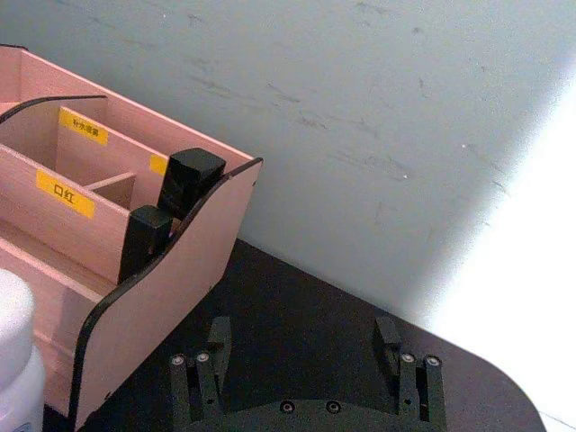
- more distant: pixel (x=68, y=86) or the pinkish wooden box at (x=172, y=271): Pixel (x=68, y=86).
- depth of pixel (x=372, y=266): 16.9 in.
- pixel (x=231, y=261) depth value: 15.9 in.
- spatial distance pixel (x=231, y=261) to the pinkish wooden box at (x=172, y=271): 6.7 in.
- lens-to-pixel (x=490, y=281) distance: 15.5 in.
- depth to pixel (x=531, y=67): 12.4 in.
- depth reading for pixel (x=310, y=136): 15.5 in.
